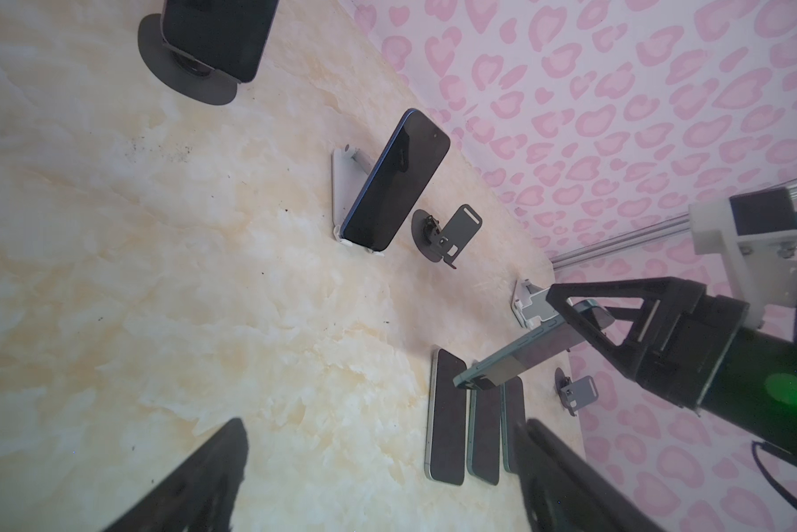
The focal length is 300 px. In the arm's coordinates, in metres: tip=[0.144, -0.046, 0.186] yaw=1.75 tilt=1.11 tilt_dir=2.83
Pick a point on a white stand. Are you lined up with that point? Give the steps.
White stand: at (352, 163)
Spot straight below the gripper: (198, 429)
Gap right in the image ≈ 0.114 m
Gap up in the image ≈ 0.294 m
Image right, in the arm's axes = (cos(yaw), sin(yaw)) = (cos(1.75), sin(1.75)) = (-0.178, 0.984)
Image up, in the arm's axes = (-sin(yaw), cos(yaw)) = (-0.984, -0.178)
Move = gap right · image right + gap up · image up = 0.114 · (-0.178, 0.984) + 0.294 · (-0.984, -0.178) = (-0.310, 0.060) m
Target = tip + move = (0.144, -0.046) + (-0.310, 0.060) = (-0.166, 0.014) m
Length of the move = √((-0.310)² + 0.060²) = 0.316 m
Lined up (within 0.02 m)? 0.316 ≥ 0.02, so no
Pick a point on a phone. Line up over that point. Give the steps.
Phone: at (419, 142)
Spot straight below the gripper: (198, 429)
Gap right in the image ≈ 0.117 m
Gap up in the image ≈ 0.247 m
Image right, in the arm's axes = (cos(yaw), sin(yaw)) = (cos(1.75), sin(1.75)) = (-0.178, 0.984)
Image up, in the arm's axes = (-sin(yaw), cos(yaw)) = (-0.984, -0.178)
Move = gap right · image right + gap up · image up = 0.117 · (-0.178, 0.984) + 0.247 · (-0.984, -0.178) = (-0.264, 0.071) m
Target = tip + move = (0.144, -0.046) + (-0.264, 0.071) = (-0.120, 0.025) m
Length of the move = √((-0.264)² + 0.071²) = 0.273 m
Lined up to begin with (within 0.02 m)? 0.273 ≥ 0.02, so no
